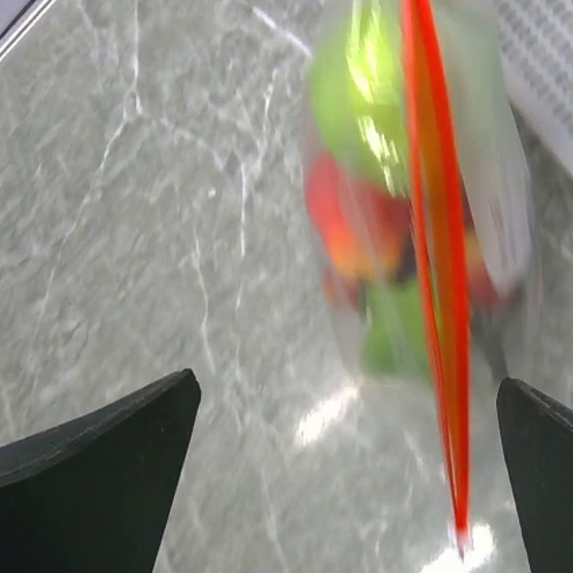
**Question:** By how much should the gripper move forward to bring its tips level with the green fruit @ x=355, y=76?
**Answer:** around 4.0in

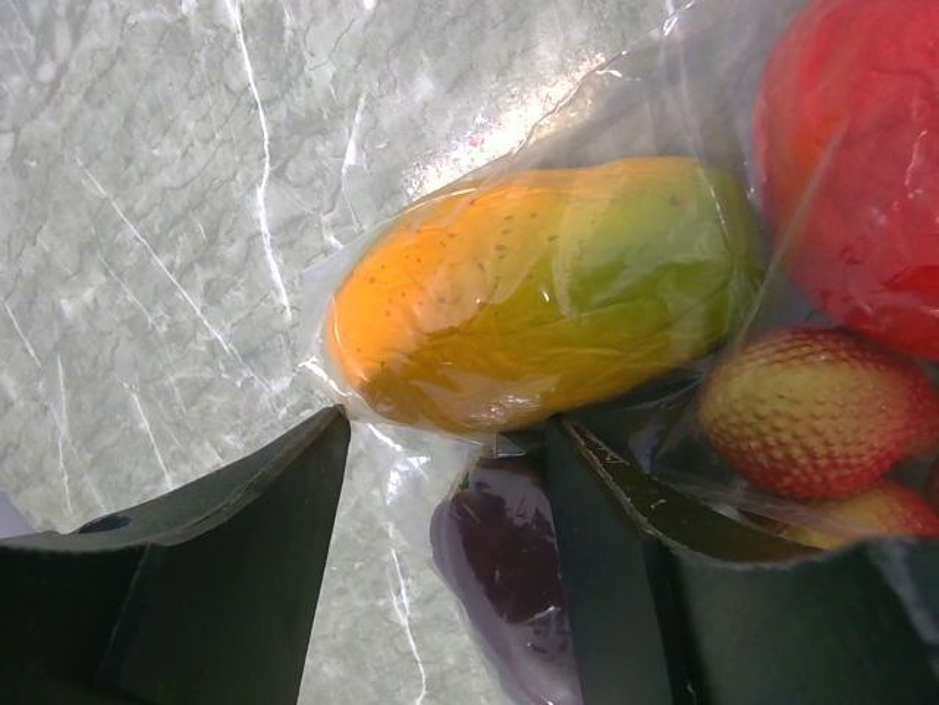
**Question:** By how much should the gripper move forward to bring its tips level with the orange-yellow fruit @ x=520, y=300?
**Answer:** around 0.2in

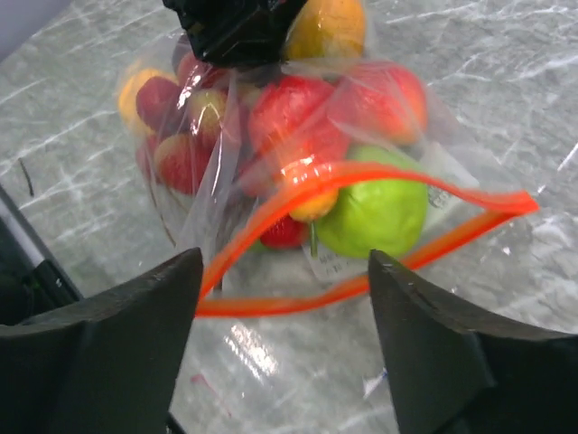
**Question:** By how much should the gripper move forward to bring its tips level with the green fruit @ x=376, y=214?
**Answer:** around 2.0in

